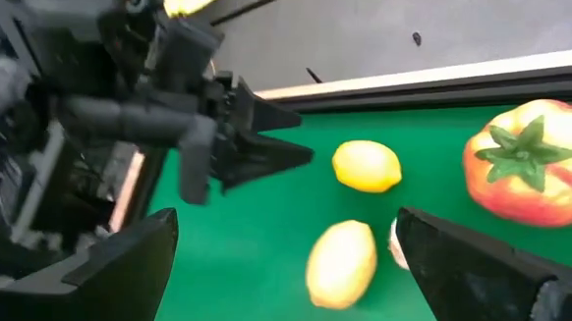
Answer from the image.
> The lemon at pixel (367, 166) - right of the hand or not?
yes
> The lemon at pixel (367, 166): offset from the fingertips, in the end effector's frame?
8.3 cm to the right, 4.4 cm down, 17.3 cm forward
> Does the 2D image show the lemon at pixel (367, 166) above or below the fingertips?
above
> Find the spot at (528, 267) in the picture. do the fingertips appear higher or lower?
higher
